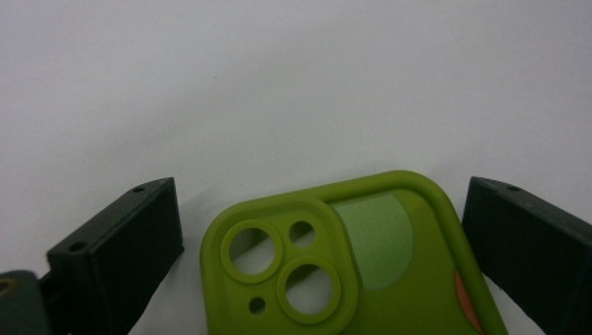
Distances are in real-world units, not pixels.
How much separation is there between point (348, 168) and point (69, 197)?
97mm

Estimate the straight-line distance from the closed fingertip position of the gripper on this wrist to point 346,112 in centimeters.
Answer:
3.2

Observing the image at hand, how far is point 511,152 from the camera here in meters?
0.12

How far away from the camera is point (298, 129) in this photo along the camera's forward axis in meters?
0.12

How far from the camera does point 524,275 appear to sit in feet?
0.22

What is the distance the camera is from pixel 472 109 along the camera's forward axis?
0.12 meters

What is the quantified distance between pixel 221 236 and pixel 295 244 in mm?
22

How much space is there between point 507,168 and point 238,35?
12.2cm

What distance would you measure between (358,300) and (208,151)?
0.07 meters

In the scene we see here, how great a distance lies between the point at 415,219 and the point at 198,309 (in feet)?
0.23

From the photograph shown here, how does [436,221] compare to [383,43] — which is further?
[383,43]

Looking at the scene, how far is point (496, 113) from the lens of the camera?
0.12 meters

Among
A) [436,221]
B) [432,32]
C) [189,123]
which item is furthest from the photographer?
[432,32]

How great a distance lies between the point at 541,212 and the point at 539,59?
0.350 ft

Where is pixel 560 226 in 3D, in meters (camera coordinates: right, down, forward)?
(0.053, 0.012, 0.060)

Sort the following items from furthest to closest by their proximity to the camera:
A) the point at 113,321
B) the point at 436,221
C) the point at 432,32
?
the point at 432,32 → the point at 436,221 → the point at 113,321

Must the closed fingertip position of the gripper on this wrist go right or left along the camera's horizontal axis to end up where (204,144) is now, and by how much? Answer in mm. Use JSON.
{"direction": "left", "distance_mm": 43}

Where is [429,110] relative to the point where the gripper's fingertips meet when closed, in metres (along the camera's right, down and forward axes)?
(0.044, -0.030, 0.008)

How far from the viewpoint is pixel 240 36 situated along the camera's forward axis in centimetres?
13.3

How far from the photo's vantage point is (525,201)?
6.9 cm

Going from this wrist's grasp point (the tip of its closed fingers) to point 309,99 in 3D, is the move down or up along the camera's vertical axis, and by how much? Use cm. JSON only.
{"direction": "up", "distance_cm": 3.5}

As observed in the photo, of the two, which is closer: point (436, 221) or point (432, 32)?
point (436, 221)

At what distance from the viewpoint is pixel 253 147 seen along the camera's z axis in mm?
113

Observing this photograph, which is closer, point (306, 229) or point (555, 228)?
point (555, 228)

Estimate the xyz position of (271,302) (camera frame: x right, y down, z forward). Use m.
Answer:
(-0.006, 0.036, 0.082)

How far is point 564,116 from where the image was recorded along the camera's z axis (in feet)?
0.40

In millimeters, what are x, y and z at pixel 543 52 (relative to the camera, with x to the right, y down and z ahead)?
(112, -52, 136)
